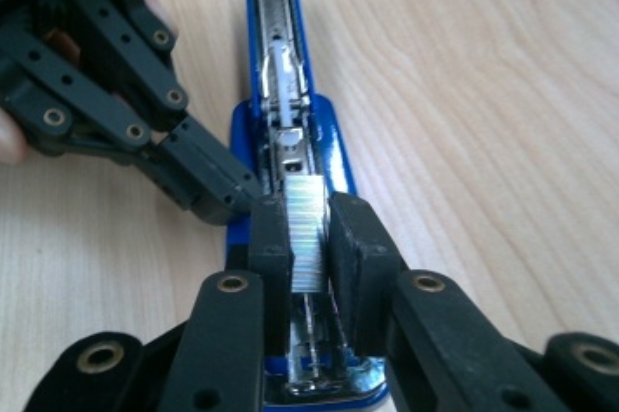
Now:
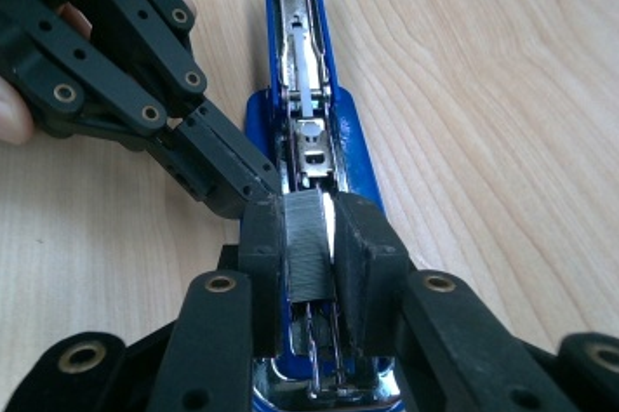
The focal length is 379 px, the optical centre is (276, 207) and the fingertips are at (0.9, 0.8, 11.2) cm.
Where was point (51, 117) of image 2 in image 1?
[43, 138]
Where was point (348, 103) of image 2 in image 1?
[329, 110]
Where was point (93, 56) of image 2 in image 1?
[79, 81]
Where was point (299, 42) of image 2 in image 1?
[279, 55]
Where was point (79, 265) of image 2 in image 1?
[76, 272]
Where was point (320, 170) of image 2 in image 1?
[298, 178]
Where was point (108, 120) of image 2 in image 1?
[96, 139]
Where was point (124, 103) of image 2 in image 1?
[109, 123]
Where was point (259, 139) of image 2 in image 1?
[244, 148]
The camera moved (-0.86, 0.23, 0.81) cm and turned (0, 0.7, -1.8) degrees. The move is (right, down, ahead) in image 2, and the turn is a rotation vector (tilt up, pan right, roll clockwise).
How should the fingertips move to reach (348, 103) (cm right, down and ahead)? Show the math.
In image 1: (329, 110)
Lens distortion: small
Corrected for the turn = (329, 110) rotated by (0, -0.7, 1.8) degrees = (327, 112)
Shift in x = 327 - 348 = -21 px
Pixels from centre = 327 - 276 = 51 px
Depth = (focal length × move right - pixels from centre × move ahead) / shift = (379 × (-0.86) - 51 × 0.81) / (-21) = (-325.94 - 41.31) / (-21) = -367.25 / (-21) = 17.5 cm
Right of the camera = (x - centre x) × depth / focal length = (348 - 276) × 17.5 / 379 = 3.3 cm
Down from the camera = (y - centre y) × depth / focal length = (103 - 207) × 17.5 / 379 = -4.8 cm
From the fingertips = (right, down, depth) - fingertips = (3.3, -4.8, 17.5) - (0.9, 0.8, 11.2) = (2.4, -5.6, 6.3) cm
Between the fingers? no
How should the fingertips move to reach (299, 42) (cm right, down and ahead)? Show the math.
In image 1: (279, 55)
Lens distortion: small
Corrected for the turn = (279, 55) rotated by (0, -0.7, 1.8) degrees = (279, 55)
Shift in x = 279 - 299 = -20 px
Pixels from centre = 279 - 276 = 3 px
Depth = (focal length × move right - pixels from centre × move ahead) / shift = (379 × (-0.86) - 3 × 0.81) / (-20) = (-325.94 - 2.43) / (-20) = -328.37 / (-20) = 16.4 cm
Right of the camera = (x - centre x) × depth / focal length = (299 - 276) × 16.4 / 379 = 1.0 cm
Down from the camera = (y - centre y) × depth / focal length = (42 - 207) × 16.4 / 379 = -7.1 cm
From the fingertips = (right, down, depth) - fingertips = (1.0, -7.1, 16.4) - (0.9, 0.8, 11.2) = (0.1, -7.9, 5.2) cm
Between the fingers? no
